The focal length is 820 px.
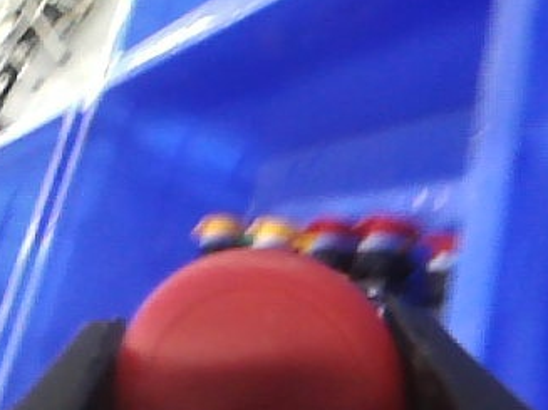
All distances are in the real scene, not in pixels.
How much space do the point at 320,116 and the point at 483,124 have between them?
0.31 metres

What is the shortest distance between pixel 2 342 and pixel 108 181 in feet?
0.48

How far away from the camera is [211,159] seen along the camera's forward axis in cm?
69.2

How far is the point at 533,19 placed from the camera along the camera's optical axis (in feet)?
0.94

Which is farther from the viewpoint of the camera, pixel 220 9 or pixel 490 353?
pixel 220 9

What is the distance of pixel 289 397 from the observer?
10.5 centimetres

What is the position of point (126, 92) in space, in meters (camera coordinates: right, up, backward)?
(-0.115, 0.087, -0.635)

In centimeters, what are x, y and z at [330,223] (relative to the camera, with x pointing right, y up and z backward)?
(3.6, -1.1, -51.9)

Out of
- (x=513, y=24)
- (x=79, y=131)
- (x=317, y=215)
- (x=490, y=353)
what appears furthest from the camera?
(x=79, y=131)

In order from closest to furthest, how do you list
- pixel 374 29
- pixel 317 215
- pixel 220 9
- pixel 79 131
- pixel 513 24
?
pixel 513 24 → pixel 374 29 → pixel 220 9 → pixel 317 215 → pixel 79 131

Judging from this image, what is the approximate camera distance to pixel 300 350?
0.345ft

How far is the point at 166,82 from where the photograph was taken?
0.60 metres

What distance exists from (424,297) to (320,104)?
0.553 feet

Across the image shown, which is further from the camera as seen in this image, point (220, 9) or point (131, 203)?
point (131, 203)

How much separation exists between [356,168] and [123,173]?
0.602 ft

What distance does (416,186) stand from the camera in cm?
54.8

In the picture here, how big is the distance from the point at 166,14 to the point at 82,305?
25.1 centimetres

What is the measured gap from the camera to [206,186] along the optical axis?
2.256ft

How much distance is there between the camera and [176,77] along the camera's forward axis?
0.59 metres

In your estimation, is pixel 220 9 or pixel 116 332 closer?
pixel 116 332

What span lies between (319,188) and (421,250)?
0.17 metres

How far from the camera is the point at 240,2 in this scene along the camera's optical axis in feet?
1.60

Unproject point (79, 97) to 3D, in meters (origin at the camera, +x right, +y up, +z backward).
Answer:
(-0.166, 0.091, -0.693)
